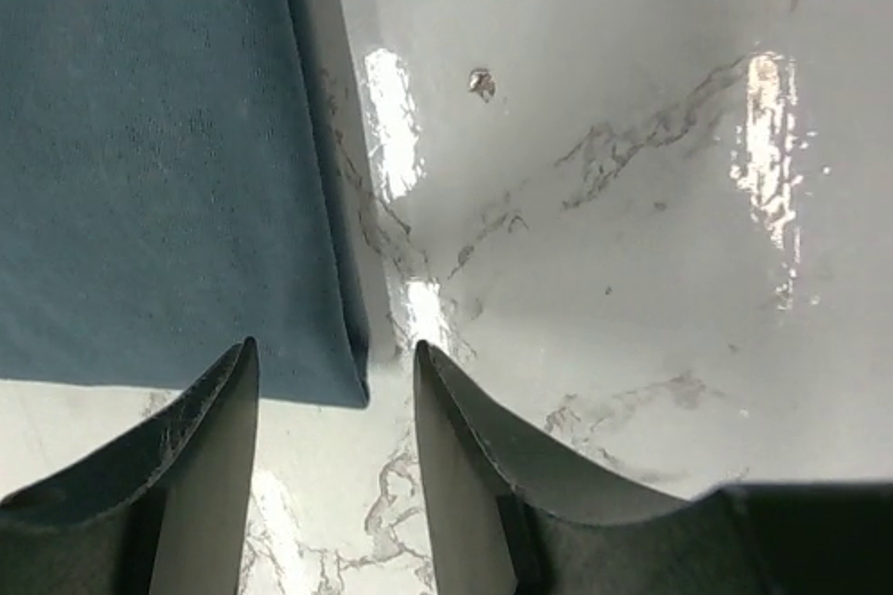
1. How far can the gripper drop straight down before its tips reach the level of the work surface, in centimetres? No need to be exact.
I'd estimate 3 cm.
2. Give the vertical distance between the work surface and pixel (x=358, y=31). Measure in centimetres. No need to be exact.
Its height is 0 cm.
